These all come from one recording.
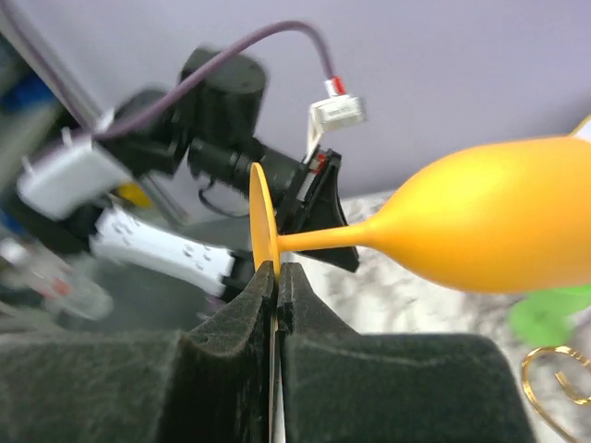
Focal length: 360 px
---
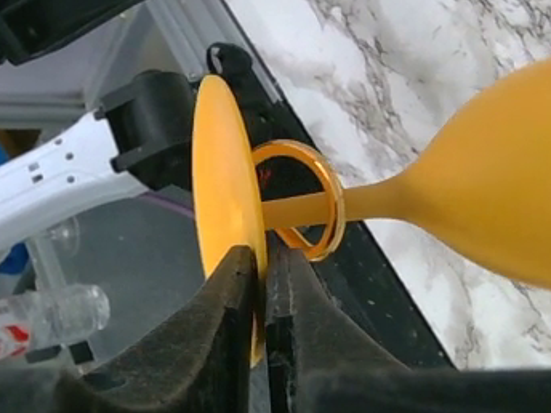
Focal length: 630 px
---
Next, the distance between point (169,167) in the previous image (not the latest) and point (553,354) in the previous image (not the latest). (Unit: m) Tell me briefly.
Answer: Around 0.556 metres, point to point.
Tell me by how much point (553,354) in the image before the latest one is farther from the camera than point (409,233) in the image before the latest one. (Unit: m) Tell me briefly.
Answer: About 0.335 metres.
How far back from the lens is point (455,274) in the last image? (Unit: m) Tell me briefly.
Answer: The camera is 0.448 metres from point (455,274) in the last image.
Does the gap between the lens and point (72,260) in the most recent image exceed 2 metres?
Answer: no
